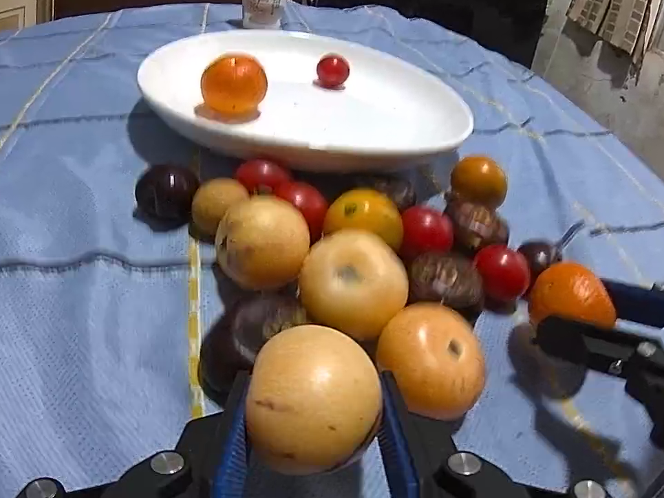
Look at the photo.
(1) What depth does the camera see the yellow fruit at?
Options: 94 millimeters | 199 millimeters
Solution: 94 millimeters
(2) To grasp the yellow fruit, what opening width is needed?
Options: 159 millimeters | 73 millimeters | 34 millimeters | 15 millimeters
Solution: 34 millimeters
